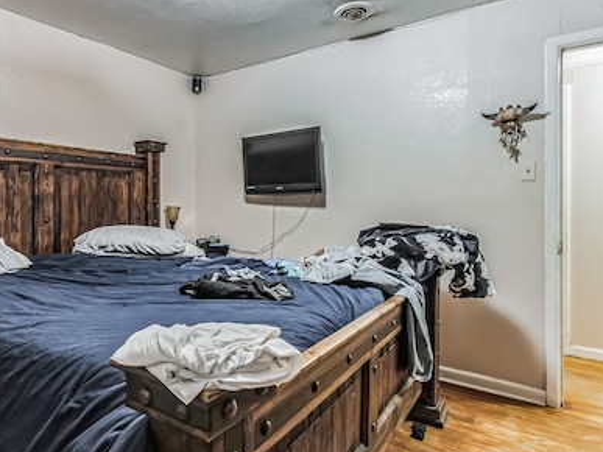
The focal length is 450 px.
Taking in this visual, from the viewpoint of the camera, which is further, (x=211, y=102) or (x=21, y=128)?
(x=211, y=102)

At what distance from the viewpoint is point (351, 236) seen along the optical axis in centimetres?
332

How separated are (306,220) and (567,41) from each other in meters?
1.91

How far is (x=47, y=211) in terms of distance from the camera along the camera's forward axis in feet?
9.03

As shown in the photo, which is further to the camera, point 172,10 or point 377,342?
point 172,10

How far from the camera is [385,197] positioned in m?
3.16

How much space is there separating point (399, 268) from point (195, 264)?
3.58ft

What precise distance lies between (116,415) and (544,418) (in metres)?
2.42

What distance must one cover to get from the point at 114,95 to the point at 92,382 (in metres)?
2.92

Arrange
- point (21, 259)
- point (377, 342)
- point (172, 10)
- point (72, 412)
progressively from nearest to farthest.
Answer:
point (72, 412) < point (377, 342) < point (21, 259) < point (172, 10)

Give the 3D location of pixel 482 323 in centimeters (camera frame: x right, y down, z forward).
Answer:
(105, 58, 292)

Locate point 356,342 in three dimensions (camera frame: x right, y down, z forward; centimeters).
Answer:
(15, 35, 140)

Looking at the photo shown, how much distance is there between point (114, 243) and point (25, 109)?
42.1 inches

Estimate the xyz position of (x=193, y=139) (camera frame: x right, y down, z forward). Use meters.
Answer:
(-1.02, -0.81, 4.06)

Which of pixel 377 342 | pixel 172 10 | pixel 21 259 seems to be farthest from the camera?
pixel 172 10

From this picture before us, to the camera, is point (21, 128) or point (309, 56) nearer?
point (21, 128)

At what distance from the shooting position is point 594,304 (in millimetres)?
3573

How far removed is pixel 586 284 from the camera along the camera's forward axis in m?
3.61

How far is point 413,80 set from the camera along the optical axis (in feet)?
9.96

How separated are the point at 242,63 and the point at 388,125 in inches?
54.6

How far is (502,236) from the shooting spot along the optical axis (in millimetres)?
2829

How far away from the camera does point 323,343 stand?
1.21 meters

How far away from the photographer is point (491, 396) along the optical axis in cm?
283
